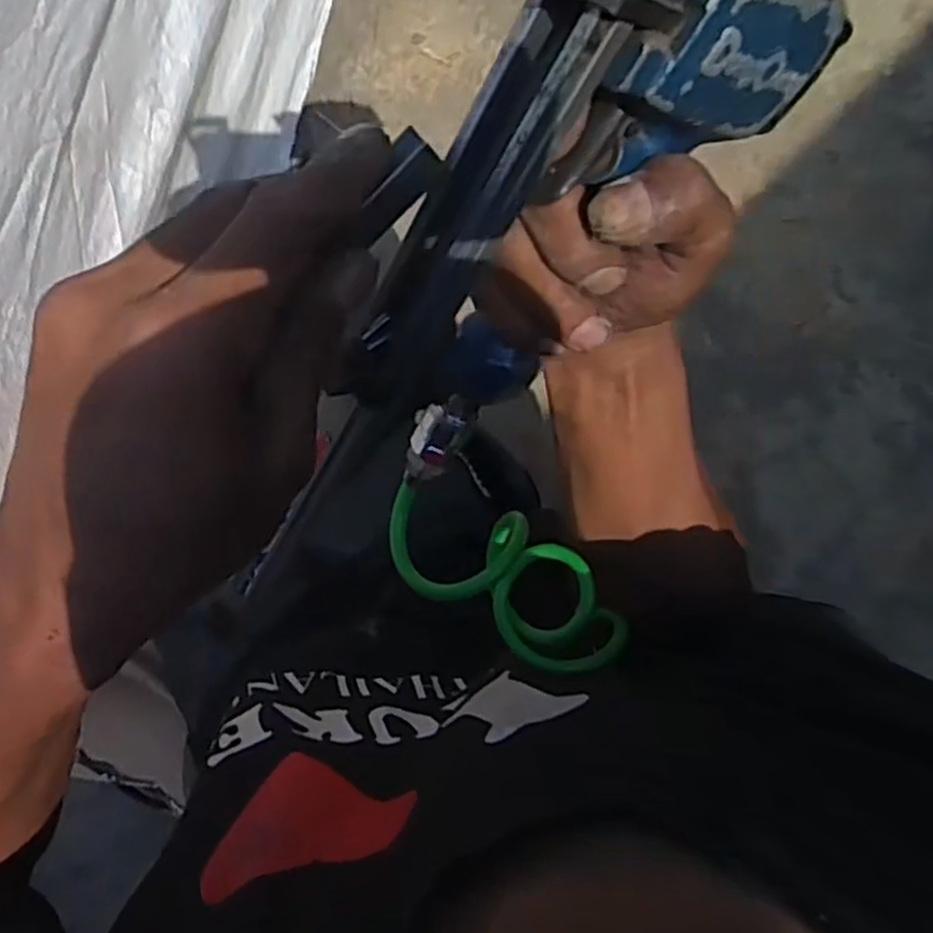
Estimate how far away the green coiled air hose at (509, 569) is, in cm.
38.5
